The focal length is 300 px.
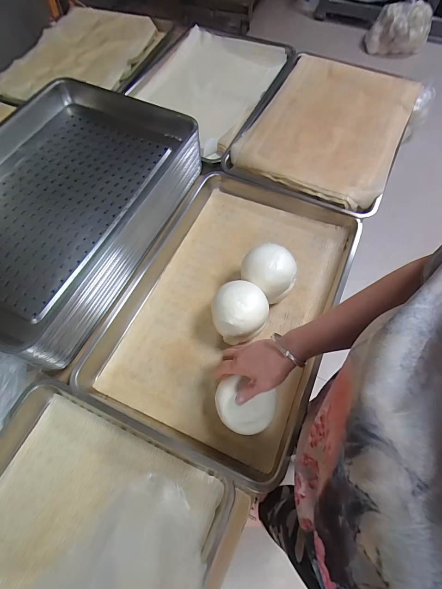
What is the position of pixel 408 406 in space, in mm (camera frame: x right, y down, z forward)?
(122, 73, 197)

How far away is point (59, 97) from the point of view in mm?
733

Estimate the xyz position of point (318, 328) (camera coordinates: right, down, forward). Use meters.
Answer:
(0.137, 0.047, 0.424)

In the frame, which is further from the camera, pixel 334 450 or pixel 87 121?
pixel 87 121

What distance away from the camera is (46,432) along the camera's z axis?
539 millimetres

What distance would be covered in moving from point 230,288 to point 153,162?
358 millimetres

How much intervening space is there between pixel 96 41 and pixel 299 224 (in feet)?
2.792

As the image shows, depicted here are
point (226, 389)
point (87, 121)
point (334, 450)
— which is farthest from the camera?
point (87, 121)

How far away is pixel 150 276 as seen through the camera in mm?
706

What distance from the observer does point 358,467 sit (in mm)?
190

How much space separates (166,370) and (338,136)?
2.398 ft

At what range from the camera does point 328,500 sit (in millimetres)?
221

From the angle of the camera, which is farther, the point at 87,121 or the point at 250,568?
the point at 250,568

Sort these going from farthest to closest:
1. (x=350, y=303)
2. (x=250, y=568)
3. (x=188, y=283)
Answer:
(x=250, y=568) > (x=188, y=283) > (x=350, y=303)

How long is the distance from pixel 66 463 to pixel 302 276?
57.3 cm

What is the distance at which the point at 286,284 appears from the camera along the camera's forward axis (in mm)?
563

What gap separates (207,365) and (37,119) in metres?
0.728

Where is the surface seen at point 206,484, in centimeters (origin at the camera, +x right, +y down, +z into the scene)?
(-2.4, 30.8, 49.1)

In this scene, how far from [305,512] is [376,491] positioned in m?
0.173

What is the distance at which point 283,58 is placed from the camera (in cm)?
95.9

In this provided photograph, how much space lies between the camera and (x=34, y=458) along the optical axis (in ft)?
1.716

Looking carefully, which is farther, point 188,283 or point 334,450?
point 188,283

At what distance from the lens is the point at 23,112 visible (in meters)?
0.730
